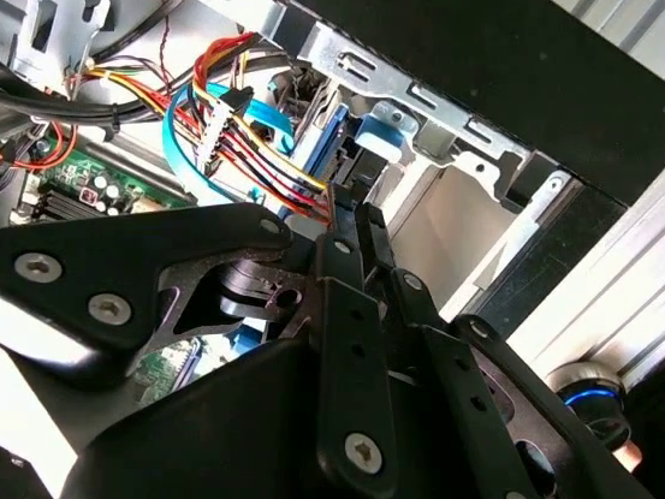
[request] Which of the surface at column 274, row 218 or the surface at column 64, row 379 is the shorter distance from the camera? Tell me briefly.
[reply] The surface at column 64, row 379, it seems.
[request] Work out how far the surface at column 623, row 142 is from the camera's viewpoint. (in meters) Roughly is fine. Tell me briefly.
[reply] 0.16 m, roughly.
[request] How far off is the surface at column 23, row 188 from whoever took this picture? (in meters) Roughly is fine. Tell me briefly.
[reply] 0.32 m, roughly.
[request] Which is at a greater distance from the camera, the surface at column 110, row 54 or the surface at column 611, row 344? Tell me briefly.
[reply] The surface at column 611, row 344 is the farther one.
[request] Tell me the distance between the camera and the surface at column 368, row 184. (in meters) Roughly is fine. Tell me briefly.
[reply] Roughly 0.18 m.
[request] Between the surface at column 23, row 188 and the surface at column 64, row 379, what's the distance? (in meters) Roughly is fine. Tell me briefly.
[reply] 0.32 m or so.
